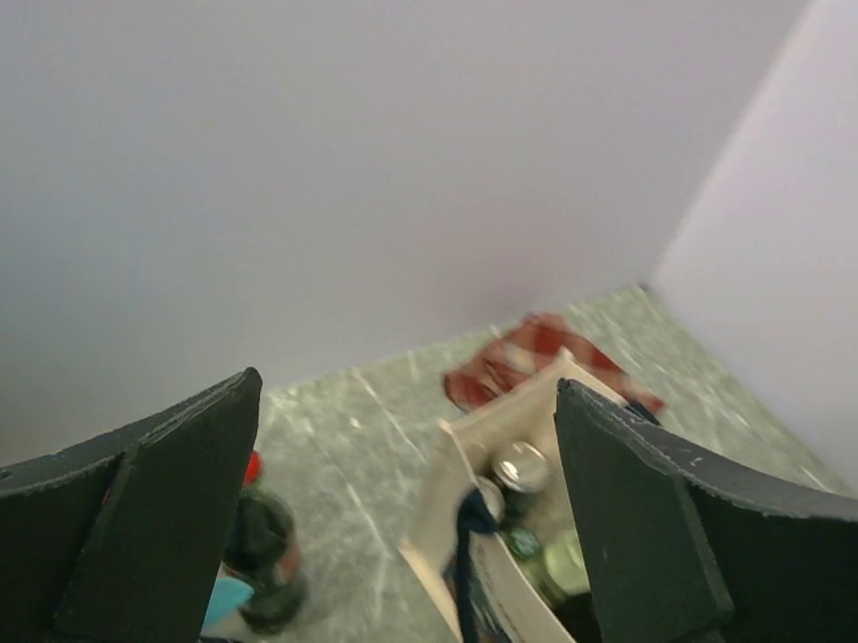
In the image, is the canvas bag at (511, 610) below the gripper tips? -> Yes.
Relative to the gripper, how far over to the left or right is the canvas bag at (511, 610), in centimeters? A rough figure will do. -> Right: 7 centimeters.
